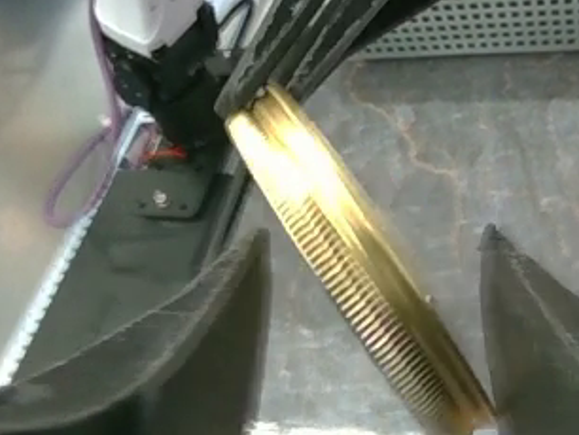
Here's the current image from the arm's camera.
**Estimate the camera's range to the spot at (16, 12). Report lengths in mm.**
917 mm

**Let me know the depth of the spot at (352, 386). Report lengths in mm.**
501 mm

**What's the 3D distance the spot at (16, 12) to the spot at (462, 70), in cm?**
57.0 cm

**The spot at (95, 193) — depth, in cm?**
68.6 cm

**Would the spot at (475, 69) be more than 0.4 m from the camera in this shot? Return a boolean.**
true

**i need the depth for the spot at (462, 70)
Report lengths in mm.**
631 mm

